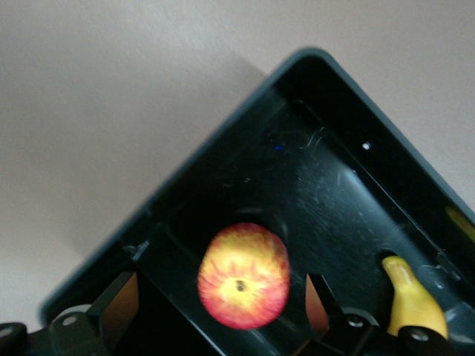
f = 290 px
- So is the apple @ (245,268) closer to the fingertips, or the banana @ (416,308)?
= apple
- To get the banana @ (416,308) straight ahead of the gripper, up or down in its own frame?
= down
